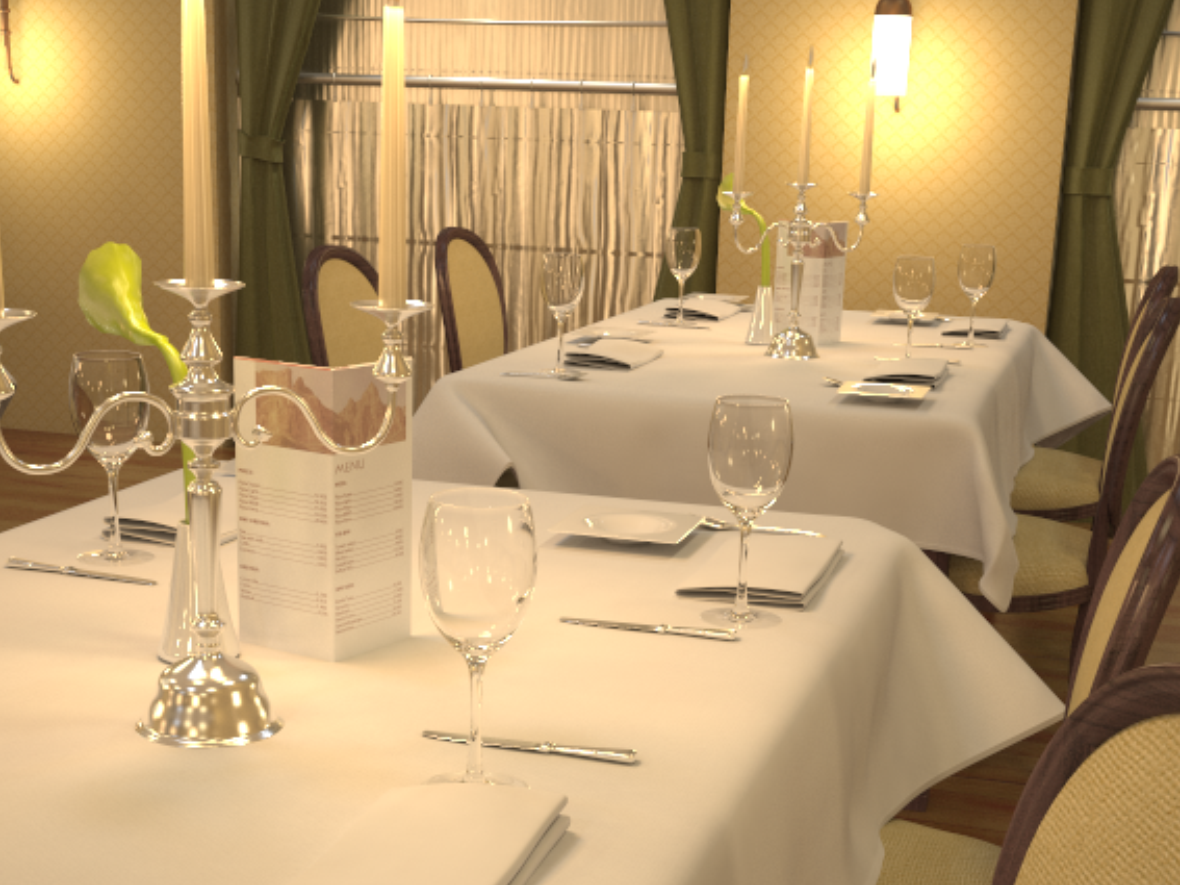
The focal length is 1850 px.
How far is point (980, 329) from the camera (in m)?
4.557
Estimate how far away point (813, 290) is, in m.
4.158
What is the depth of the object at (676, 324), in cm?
447.6
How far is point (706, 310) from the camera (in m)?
4.724
